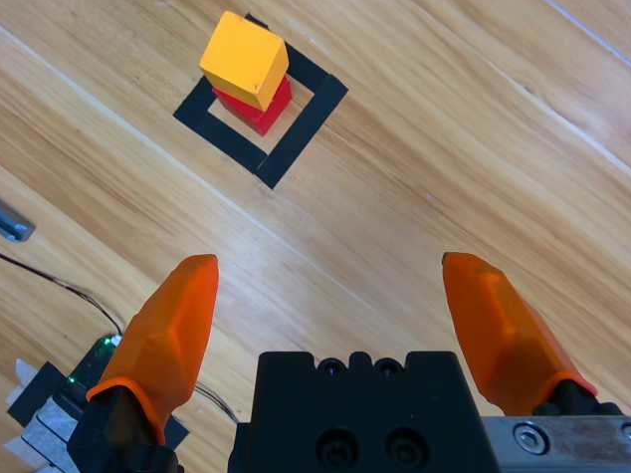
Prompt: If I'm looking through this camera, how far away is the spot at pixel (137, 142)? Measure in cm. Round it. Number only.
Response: 32

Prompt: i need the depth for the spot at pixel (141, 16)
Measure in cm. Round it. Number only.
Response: 32

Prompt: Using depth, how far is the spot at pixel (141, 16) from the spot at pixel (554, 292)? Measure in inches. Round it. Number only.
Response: 16

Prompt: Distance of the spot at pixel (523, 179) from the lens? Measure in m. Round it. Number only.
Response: 0.32

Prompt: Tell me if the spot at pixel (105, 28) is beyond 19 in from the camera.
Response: No

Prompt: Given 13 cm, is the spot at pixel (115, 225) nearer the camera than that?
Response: No

